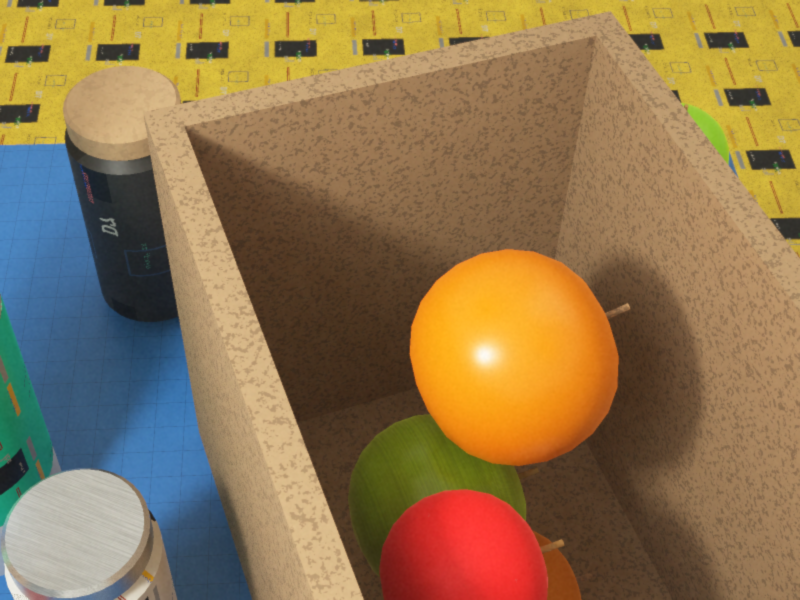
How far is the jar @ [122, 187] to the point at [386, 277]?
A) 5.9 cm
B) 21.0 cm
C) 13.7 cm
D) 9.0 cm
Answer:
C
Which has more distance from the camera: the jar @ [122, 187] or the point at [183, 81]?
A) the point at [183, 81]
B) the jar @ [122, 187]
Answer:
A
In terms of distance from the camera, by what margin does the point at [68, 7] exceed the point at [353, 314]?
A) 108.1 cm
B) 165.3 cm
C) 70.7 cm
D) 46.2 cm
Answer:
B
